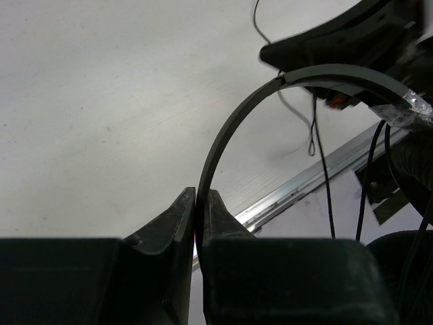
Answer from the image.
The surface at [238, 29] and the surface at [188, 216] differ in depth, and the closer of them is the surface at [188, 216].
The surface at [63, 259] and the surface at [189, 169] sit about 37 centimeters from each other.
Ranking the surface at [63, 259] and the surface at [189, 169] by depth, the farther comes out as the surface at [189, 169].
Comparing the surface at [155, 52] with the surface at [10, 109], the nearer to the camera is the surface at [10, 109].
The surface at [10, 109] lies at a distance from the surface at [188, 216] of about 36 centimeters.
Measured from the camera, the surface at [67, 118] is 36 centimeters away.
